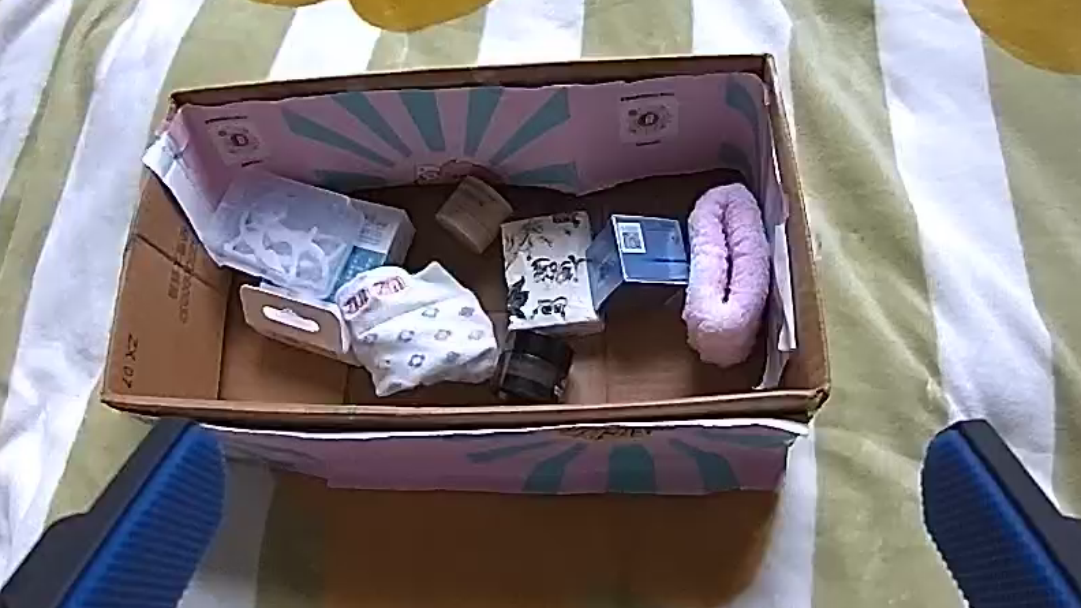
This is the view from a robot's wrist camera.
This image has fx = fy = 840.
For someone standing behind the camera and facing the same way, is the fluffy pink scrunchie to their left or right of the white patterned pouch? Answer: right
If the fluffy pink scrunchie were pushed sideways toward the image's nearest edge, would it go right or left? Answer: right
